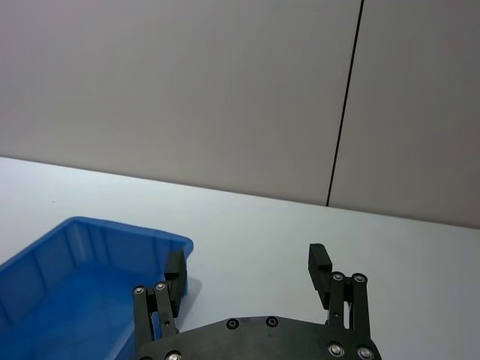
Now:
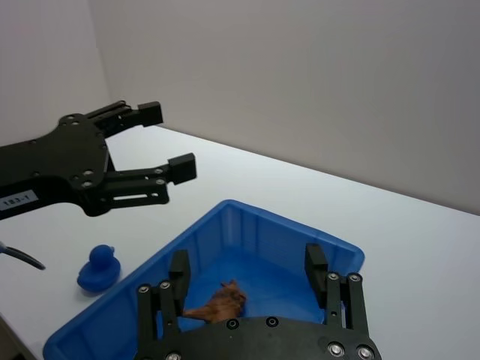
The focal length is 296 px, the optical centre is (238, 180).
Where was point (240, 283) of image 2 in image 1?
[91, 294]
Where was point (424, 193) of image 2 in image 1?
[264, 190]
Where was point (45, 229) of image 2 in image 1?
out of view
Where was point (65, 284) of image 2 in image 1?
out of view
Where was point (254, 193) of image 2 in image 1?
[116, 211]
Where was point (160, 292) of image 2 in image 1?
on the gripper
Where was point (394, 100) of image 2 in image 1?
[226, 117]
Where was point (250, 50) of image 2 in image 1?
[99, 77]
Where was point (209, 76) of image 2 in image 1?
[62, 103]
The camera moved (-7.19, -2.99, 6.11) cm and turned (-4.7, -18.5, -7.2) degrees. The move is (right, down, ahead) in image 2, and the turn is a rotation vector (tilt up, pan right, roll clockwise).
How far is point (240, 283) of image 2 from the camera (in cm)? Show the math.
In image 1: (91, 294)
Lens distortion: small
With the camera's turn undone = (91, 294) rotated by (4.7, 18.5, 7.2) degrees = (189, 246)
Parallax in x = 189 − 240 = -51 px
Pixels from centre = 189 − 238 = -49 px
Depth = (focal length × move right − pixels from centre × move ahead) / parallax = (296 × (-7.19) − (-49) × 6.11) / (-51) = (-2128.24 − (-299.39)) / (-51) = -1828.85 / (-51) = 35.9 cm
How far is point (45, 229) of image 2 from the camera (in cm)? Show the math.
In image 1: out of view, so can't triangulate
Depth by eye ≈ 45.9 cm
